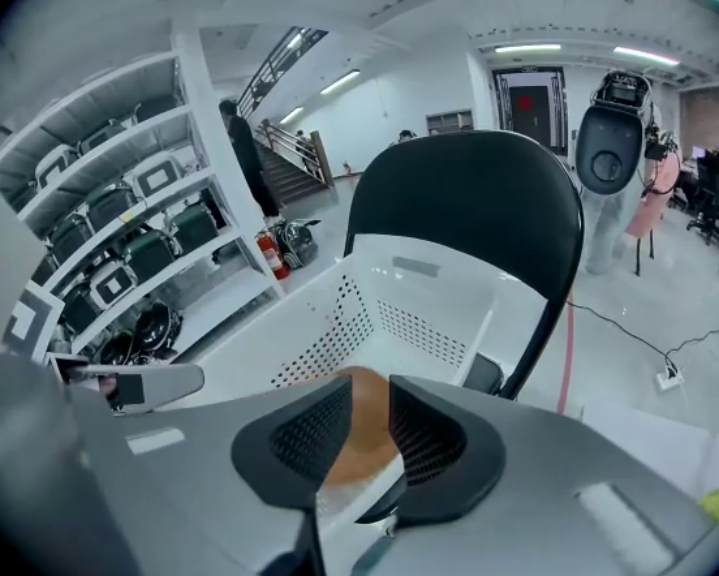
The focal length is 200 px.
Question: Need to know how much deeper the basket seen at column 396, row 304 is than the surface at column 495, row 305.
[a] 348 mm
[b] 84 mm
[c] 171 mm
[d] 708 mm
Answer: [c]

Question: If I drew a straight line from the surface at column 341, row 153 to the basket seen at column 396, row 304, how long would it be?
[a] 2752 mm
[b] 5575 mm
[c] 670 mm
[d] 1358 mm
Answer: [b]

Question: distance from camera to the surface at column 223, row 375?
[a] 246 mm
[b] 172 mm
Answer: [a]

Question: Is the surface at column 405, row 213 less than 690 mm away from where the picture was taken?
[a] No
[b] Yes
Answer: [b]

